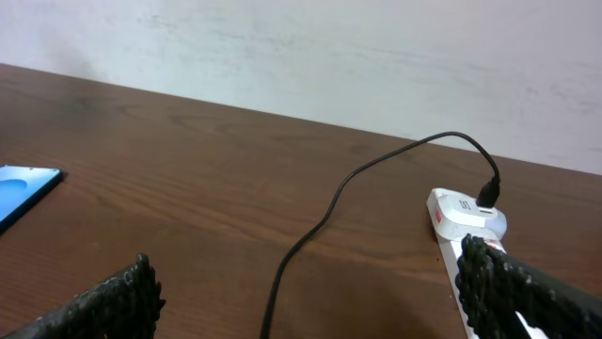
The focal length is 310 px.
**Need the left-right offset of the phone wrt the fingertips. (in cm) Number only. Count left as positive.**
31.8

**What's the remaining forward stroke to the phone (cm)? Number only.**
23.9

